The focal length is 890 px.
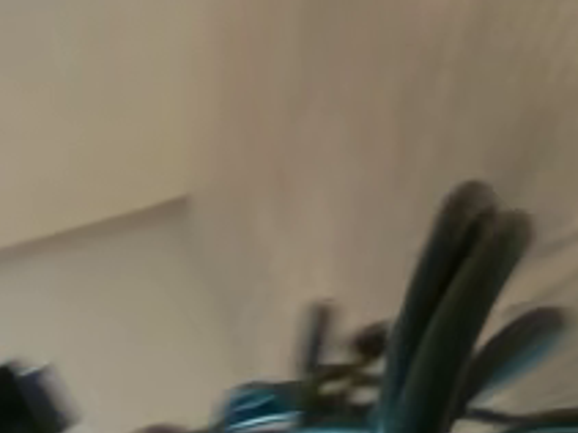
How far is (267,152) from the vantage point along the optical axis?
69.3 centimetres

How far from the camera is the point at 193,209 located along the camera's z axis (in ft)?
3.574

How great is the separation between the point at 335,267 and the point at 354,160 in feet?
0.398

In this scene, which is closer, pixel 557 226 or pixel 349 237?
pixel 557 226

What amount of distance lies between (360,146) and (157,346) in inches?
26.26

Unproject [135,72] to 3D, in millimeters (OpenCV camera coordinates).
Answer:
(-135, -130, 828)

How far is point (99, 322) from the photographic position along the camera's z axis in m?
1.112

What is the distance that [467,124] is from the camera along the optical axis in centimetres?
37.5

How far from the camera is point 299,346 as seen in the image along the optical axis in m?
0.790

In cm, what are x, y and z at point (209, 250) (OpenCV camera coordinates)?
(-9.0, 4.1, 107.7)

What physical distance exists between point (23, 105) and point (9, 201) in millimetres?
182

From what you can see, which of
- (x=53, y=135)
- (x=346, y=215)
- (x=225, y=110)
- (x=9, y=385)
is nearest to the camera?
(x=9, y=385)

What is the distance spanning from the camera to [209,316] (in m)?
1.124

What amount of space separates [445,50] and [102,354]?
811 mm

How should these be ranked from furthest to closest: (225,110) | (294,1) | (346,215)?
(225,110)
(346,215)
(294,1)

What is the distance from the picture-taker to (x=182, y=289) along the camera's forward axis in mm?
1138

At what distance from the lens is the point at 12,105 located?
2.654 feet

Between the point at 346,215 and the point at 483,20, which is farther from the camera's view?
the point at 346,215

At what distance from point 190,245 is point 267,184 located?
0.451 m

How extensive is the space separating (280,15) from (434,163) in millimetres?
186

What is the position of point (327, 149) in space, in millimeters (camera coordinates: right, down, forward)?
(26, -42, 557)

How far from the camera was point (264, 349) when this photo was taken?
945 mm
